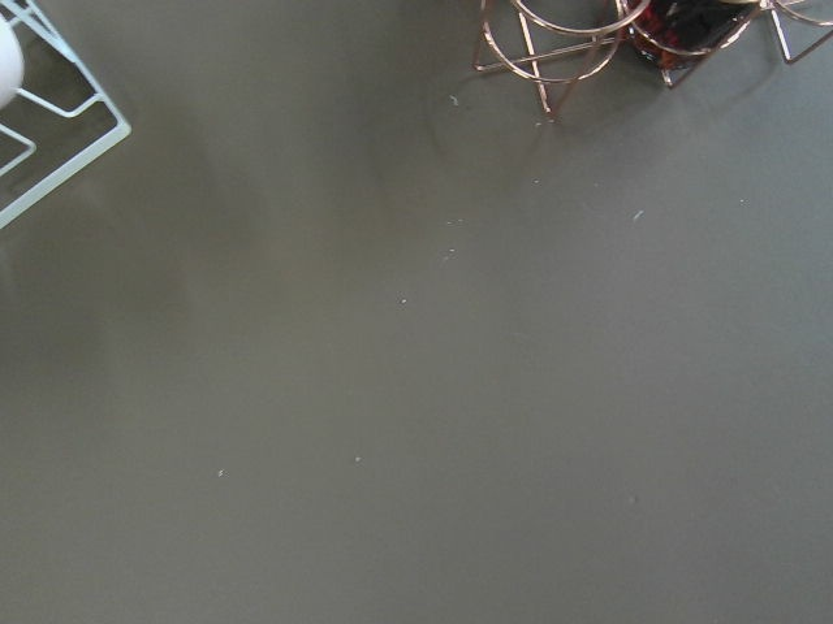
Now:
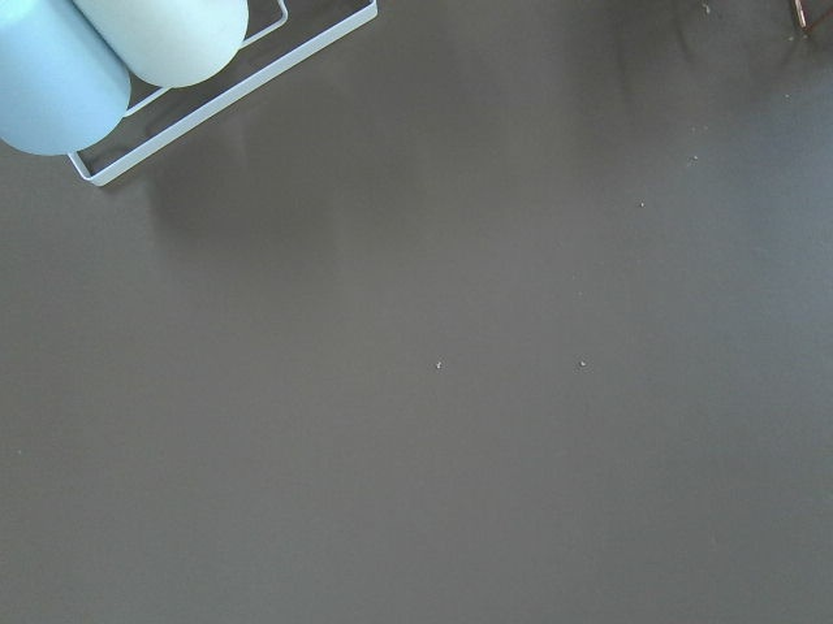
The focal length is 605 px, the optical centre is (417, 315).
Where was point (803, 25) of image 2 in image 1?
[547, 109]
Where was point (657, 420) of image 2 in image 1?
[430, 506]
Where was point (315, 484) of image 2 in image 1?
[110, 599]
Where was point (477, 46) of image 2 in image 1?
[233, 156]
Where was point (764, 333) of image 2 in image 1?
[525, 414]
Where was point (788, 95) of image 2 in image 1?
[537, 181]
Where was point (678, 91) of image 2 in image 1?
[432, 186]
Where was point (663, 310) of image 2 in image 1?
[429, 400]
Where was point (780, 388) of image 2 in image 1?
[542, 464]
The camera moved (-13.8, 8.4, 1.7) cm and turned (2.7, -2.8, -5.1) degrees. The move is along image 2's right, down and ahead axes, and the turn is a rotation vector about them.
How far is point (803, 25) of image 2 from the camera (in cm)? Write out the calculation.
Same point in image 1: (547, 109)
Lens distortion: small
Without the rotation = (547, 109) rotated by (-2.7, 2.8, 5.1) degrees = (593, 152)
Shift in x = 593 − 803 = -210 px
Pixels from centre = 593 − 417 = 176 px
Depth = (focal length × move right − pixels from centre × move ahead) / shift = (605 × (-13.8) − 176 × 1.7) / (-210) = (-8349 − 299.2) / (-210) = -8648.2 / (-210) = 41.2 cm
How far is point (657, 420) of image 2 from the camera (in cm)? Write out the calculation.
Same point in image 1: (430, 506)
Lens distortion: small
Without the rotation = (430, 506) rotated by (-2.7, 2.8, 5.1) degrees = (441, 540)
Shift in x = 441 − 657 = -216 px
Pixels from centre = 441 − 417 = 24 px
Depth = (focal length × move right − pixels from centre × move ahead) / shift = (605 × (-13.8) − 24 × 1.7) / (-216) = (-8349 − 40.8) / (-216) = -8389.8 / (-216) = 38.8 cm
